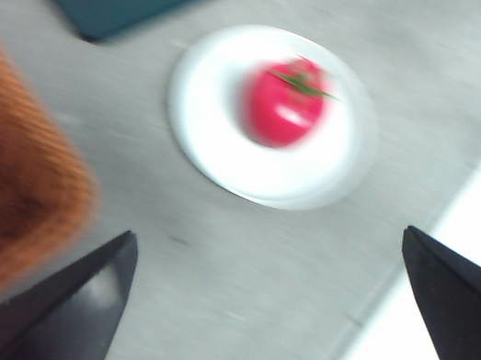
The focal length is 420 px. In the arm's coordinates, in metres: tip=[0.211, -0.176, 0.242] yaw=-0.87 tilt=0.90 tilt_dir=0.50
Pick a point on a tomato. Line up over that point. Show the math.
Tomato: pixel (286, 93)
Going straight down, the gripper lands at: (201, 325)
Offset right in the image: about 0.049 m
Offset up in the image: about 0.171 m
Image right, in the arm's axes = (cos(yaw), sin(yaw)) = (cos(-0.87), sin(-0.87)) = (0.645, -0.764)
Image up, in the arm's axes = (-sin(yaw), cos(yaw)) = (0.764, 0.645)
Move = offset right * image right + offset up * image up = 0.049 * (0.645, -0.764) + 0.171 * (0.764, 0.645) = (0.162, 0.073) m
Goal = tip + move = (0.211, -0.176) + (0.162, 0.073) = (0.373, -0.103) m
Distance to move = sqrt(0.162^2 + 0.073^2) = 0.178 m
Lined up already (within 0.02 m)? 0.178 >= 0.02, so no
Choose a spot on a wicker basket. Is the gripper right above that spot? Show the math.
Wicker basket: pixel (32, 185)
Going straight down, the gripper lands at: (201, 325)
Offset right in the image: about -0.125 m
Offset up in the image: about 0.081 m
Image right, in the arm's axes = (cos(yaw), sin(yaw)) = (cos(-0.87), sin(-0.87)) = (0.645, -0.764)
Image up, in the arm's axes = (-sin(yaw), cos(yaw)) = (0.764, 0.645)
Move = offset right * image right + offset up * image up = -0.125 * (0.645, -0.764) + 0.081 * (0.764, 0.645) = (-0.019, 0.148) m
Goal = tip + move = (0.211, -0.176) + (-0.019, 0.148) = (0.192, -0.028) m
Distance to move = sqrt((-0.019)^2 + 0.148^2) = 0.149 m
Lined up (within 0.02 m)? 0.149 >= 0.02, so no
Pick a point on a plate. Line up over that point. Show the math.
Plate: pixel (308, 174)
Going straight down, the gripper lands at: (201, 325)
Offset right in the image: about 0.087 m
Offset up in the image: about 0.129 m
Image right, in the arm's axes = (cos(yaw), sin(yaw)) = (cos(-0.87), sin(-0.87)) = (0.645, -0.764)
Image up, in the arm's axes = (-sin(yaw), cos(yaw)) = (0.764, 0.645)
Move = offset right * image right + offset up * image up = 0.087 * (0.645, -0.764) + 0.129 * (0.764, 0.645) = (0.155, 0.017) m
Goal = tip + move = (0.211, -0.176) + (0.155, 0.017) = (0.366, -0.159) m
Distance to move = sqrt(0.155^2 + 0.017^2) = 0.156 m
Lined up already (within 0.02 m)? 0.156 >= 0.02, so no
